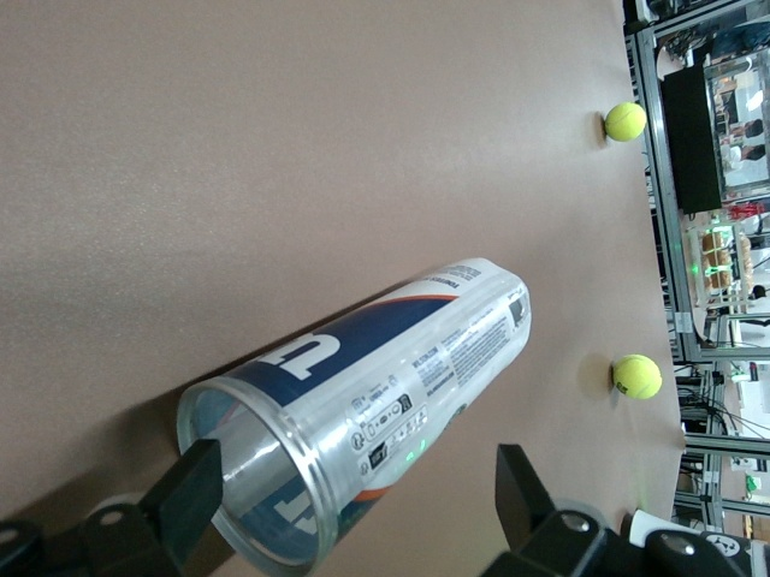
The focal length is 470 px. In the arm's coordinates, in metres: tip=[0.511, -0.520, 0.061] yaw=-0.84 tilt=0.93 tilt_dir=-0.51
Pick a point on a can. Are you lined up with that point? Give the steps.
Can: pixel (385, 410)
Spot straight below the gripper: (359, 469)
Error right in the picture: about 0.011 m
Error up in the picture: about 0.020 m
Picture right, in the arm's axes = (cos(yaw), sin(yaw)) = (cos(-0.84), sin(-0.84)) = (0.667, -0.745)
Picture up, in the arm's axes = (-sin(yaw), cos(yaw)) = (0.745, 0.667)
Move = error right * picture right + error up * picture up = 0.011 * (0.667, -0.745) + 0.020 * (0.745, 0.667) = (0.022, 0.005) m
Goal = tip + move = (0.511, -0.520) + (0.022, 0.005) = (0.533, -0.515) m
Distance to move = sqrt(0.022^2 + 0.005^2) = 0.023 m
Lined up (within 0.02 m)? 0.023 >= 0.02, so no
